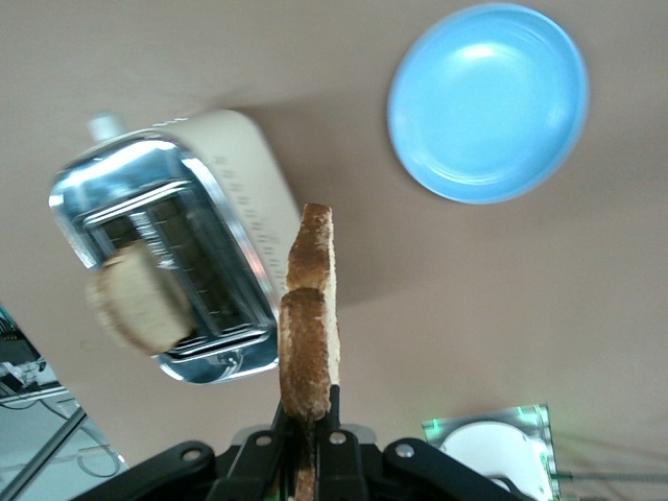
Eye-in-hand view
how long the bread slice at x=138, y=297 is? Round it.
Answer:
About 10 cm.
